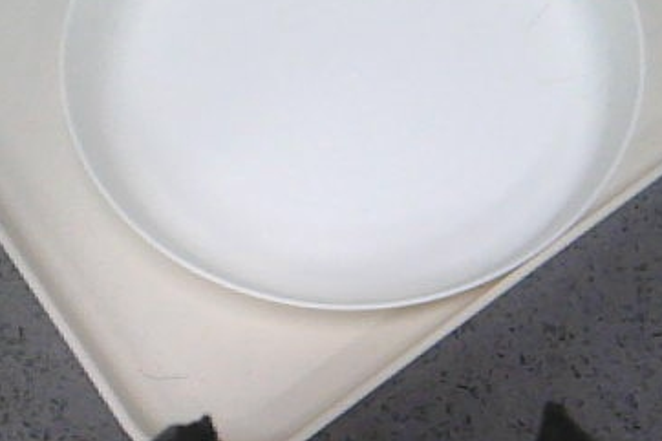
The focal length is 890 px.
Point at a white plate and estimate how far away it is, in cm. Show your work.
Pixel: (346, 96)
Endpoints: (64, 97), (639, 97)
Size in pixels = 639 - 64 = 575 px
Actual size: about 18.4 cm
Distance = focal length * actual size / size in pixels = 890 * 18.4 / 575 = 28.5 cm
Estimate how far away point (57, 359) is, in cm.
27.3
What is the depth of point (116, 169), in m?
0.285
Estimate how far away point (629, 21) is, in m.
0.297
